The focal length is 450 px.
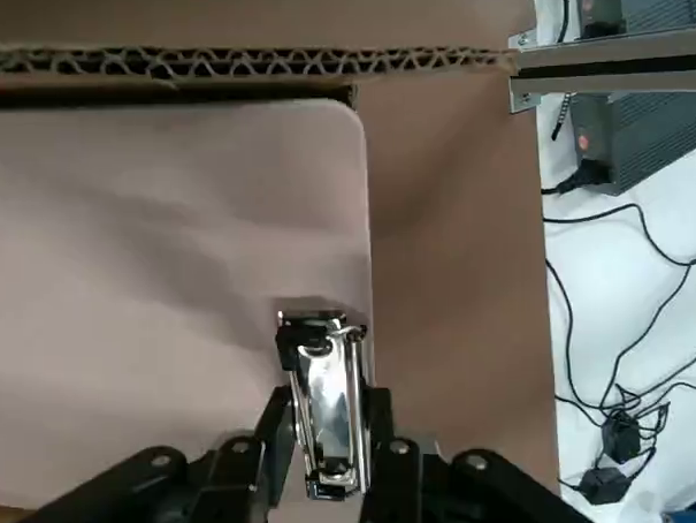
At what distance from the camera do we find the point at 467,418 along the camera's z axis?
615 millimetres

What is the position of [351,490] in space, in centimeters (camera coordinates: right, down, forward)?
(0.1, 8.0, 15.5)

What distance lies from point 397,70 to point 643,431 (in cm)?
92.7

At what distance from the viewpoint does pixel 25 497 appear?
0.187m

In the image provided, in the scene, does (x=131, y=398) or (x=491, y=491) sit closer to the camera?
(x=491, y=491)

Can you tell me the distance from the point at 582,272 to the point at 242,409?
577 millimetres

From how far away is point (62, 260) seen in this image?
16.2cm

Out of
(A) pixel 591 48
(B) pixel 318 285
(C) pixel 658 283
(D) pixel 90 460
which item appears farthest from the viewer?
(C) pixel 658 283

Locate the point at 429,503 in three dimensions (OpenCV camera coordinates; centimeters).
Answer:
(1.7, 5.2, 9.4)

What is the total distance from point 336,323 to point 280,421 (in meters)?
0.036

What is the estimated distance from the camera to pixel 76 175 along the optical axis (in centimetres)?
15.5

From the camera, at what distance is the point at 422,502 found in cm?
8.8

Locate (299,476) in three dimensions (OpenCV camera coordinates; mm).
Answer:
(-18, 81, 166)

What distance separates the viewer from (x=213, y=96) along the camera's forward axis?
0.149 metres

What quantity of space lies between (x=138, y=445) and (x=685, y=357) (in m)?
0.925

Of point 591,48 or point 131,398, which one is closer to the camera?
point 131,398

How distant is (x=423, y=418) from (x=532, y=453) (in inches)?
9.70

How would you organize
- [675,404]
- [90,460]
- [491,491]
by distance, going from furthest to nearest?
[675,404]
[90,460]
[491,491]

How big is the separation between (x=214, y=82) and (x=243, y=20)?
0.271 meters

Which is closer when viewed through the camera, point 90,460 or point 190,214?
point 190,214

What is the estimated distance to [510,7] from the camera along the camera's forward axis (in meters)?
0.446

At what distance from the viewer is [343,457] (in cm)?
15.4

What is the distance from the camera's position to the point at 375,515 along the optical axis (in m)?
0.077
